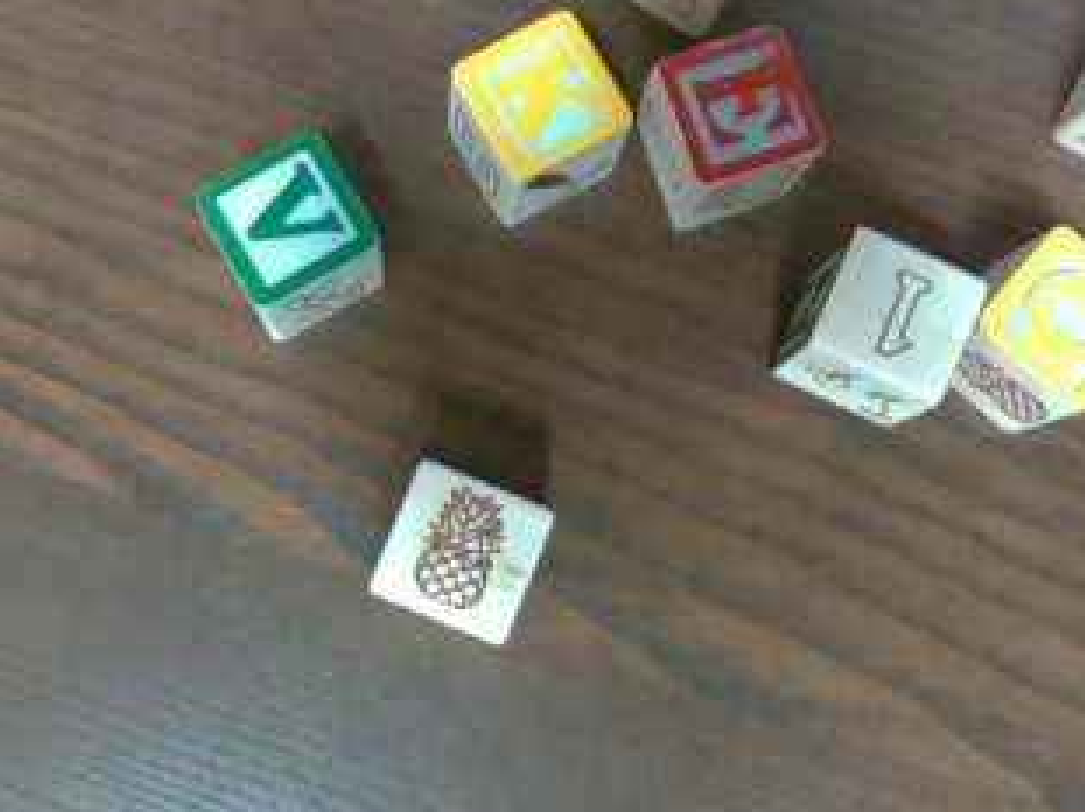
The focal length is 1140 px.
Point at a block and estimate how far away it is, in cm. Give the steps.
Position in the image: (540, 110)
Edges: (501, 44), (576, 194)
Apparent span = √((576 - 501)² + (194 - 44)²) = 168 px
Physical span ≈ 3.7 cm
Depth = focal length × physical span / apparent span = 1140 × 3.7 / 168 = 25.1 cm
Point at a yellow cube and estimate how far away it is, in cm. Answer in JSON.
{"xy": [1069, 320], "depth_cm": 23.5}
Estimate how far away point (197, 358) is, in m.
0.269
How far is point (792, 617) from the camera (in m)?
0.260
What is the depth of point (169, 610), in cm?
26.3
